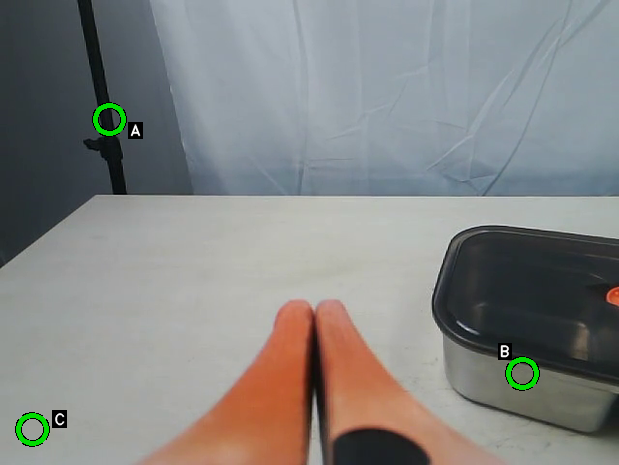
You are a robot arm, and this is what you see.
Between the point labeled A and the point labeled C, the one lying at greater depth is the point labeled A.
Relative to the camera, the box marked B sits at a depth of 32 cm.
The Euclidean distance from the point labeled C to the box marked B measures 36 cm.
